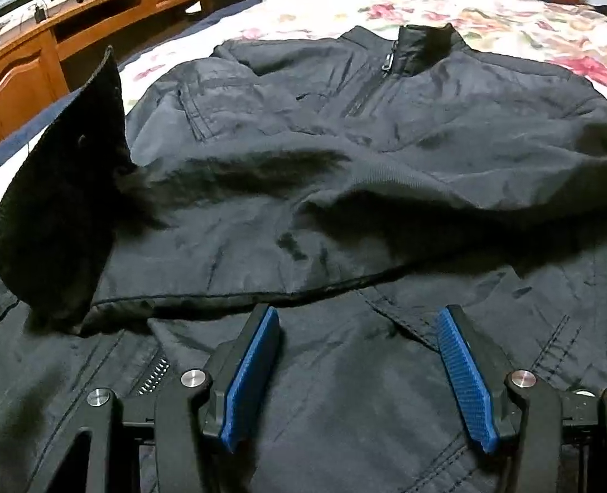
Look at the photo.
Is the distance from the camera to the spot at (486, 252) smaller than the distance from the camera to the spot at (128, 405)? nope
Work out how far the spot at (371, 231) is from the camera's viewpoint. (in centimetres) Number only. 14.8
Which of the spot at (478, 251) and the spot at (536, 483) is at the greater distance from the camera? spot at (478, 251)
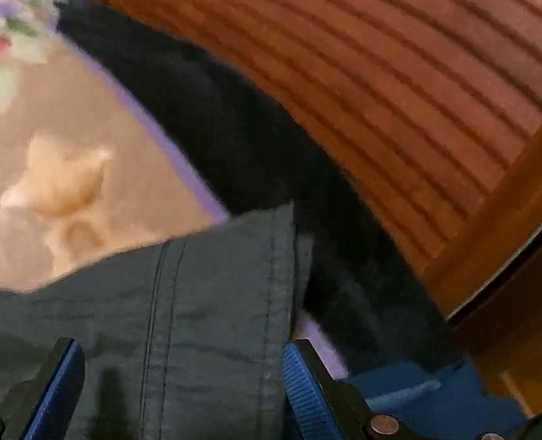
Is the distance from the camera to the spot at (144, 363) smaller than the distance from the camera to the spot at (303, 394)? nope
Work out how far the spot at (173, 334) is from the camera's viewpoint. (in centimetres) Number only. 12.9
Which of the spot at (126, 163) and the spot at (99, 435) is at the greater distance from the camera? spot at (126, 163)
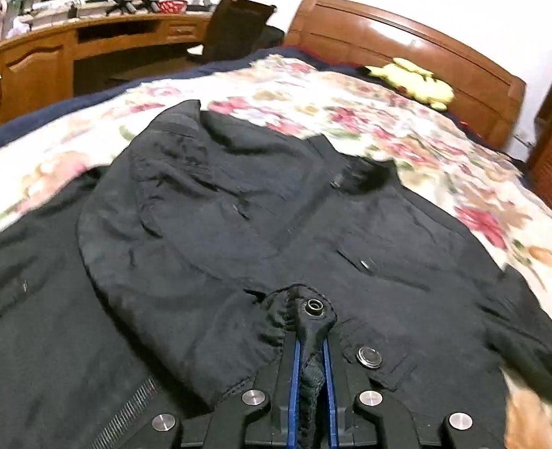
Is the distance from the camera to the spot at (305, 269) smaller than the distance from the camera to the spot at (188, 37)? yep
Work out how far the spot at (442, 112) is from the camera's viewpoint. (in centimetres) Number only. 121.0
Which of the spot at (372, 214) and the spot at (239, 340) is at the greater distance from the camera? spot at (372, 214)
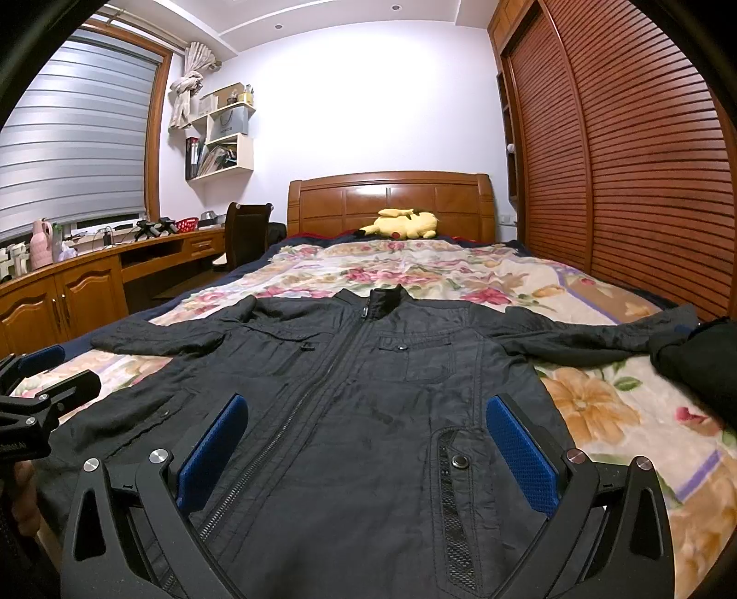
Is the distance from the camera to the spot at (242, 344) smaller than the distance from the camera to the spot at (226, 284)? yep
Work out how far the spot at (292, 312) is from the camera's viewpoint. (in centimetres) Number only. 56.7
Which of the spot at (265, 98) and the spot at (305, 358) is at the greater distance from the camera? spot at (265, 98)
